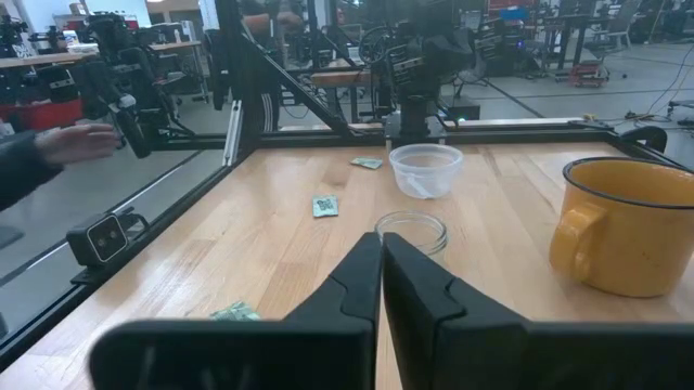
[request] The amber-orange mug — how far ahead of the fingertips along the approach axis? Report lengths in cm. A rough figure will do. Spell it out.
[reply] fifteen centimetres
[request] How far left or right of the fingertips is the amber-orange mug? Report lengths in cm. A rough figure will do. Spell it out.
[reply] twenty-one centimetres to the right
